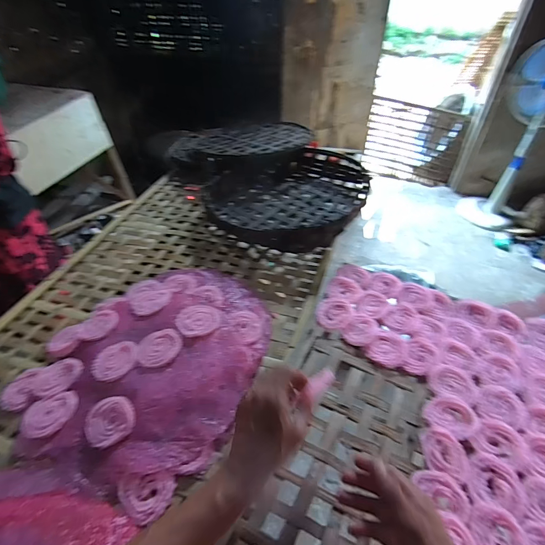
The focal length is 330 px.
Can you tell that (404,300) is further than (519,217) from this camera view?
No

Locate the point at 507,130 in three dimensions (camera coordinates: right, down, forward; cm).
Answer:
(136.7, -82.7, 194.4)

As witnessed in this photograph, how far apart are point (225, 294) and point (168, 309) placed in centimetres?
11.9

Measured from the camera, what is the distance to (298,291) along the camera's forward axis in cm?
71.3

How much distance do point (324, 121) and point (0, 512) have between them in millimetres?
2128

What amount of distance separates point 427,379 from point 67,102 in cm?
162.7

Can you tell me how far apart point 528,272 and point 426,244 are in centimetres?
55.2

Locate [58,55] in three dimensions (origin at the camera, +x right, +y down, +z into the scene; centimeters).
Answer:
(-124.3, -125.9, 194.2)

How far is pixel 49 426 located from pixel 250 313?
0.369 meters

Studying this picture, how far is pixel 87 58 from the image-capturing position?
208.7 cm

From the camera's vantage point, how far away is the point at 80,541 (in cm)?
38.6

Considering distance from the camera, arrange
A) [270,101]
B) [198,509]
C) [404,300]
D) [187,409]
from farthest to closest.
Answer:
[270,101], [404,300], [187,409], [198,509]

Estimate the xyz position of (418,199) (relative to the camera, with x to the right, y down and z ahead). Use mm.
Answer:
(1062, -530, 2439)

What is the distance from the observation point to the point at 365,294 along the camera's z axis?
0.699 m

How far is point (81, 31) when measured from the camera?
197.8cm

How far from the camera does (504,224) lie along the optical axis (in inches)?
78.46

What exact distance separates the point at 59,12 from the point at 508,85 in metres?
2.524

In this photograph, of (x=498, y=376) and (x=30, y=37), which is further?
(x=30, y=37)

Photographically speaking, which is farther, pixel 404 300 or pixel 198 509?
pixel 404 300

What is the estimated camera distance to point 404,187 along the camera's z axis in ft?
8.052

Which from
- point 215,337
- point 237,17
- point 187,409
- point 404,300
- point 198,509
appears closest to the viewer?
point 198,509

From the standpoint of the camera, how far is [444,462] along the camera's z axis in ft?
1.546

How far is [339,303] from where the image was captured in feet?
2.216
